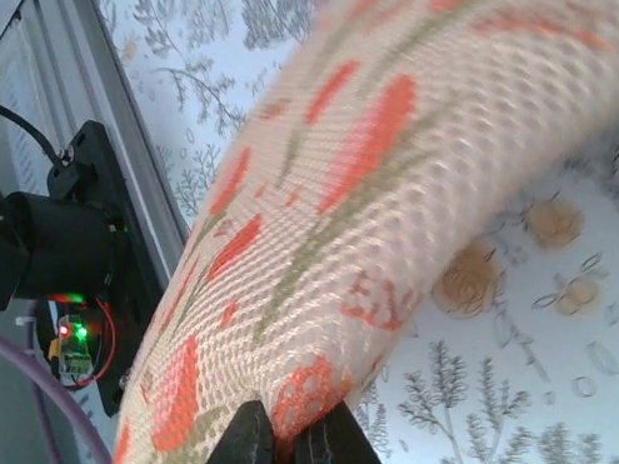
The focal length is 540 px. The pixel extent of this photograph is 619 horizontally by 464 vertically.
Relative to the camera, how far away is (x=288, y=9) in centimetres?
29.2

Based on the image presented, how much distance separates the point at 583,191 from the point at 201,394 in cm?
15.2

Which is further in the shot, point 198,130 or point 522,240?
point 198,130

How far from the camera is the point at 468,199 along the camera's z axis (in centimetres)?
9.1

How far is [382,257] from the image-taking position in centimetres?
8.9

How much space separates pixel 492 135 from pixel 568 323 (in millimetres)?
123

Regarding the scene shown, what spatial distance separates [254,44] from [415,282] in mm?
248

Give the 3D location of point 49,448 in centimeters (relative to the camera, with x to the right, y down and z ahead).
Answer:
(-17.6, 14.7, 35.2)

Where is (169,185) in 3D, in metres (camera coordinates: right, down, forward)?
(-0.088, -0.029, 0.333)

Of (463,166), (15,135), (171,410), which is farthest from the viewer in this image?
(15,135)

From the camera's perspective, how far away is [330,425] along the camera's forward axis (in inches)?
3.10

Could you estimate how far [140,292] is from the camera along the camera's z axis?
0.310 meters

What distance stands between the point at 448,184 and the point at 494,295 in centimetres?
12.8

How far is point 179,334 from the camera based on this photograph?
0.414ft

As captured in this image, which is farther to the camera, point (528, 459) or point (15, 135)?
point (15, 135)

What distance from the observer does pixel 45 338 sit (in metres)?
0.373

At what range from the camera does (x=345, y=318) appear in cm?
8.8

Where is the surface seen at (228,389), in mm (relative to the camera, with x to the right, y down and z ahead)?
(-15, 30, 100)

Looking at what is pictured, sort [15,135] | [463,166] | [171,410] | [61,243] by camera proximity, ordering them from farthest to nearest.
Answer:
[15,135] > [61,243] > [171,410] > [463,166]

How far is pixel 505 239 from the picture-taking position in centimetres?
20.6

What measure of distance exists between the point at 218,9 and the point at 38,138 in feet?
0.559

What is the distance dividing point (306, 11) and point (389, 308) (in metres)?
0.233

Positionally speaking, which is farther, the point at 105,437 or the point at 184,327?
the point at 105,437
